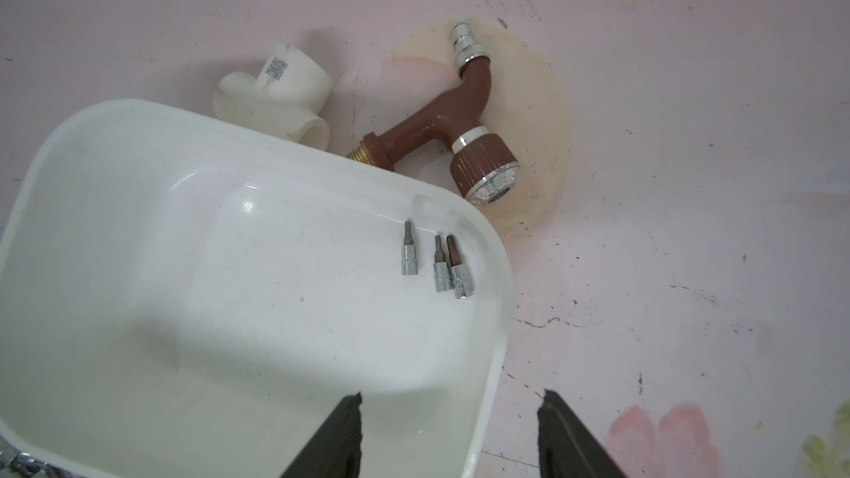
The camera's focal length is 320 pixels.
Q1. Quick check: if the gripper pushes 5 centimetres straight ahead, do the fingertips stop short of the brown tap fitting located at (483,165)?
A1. yes

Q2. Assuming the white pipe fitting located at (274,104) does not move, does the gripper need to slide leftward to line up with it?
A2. yes

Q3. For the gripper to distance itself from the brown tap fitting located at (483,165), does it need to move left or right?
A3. left

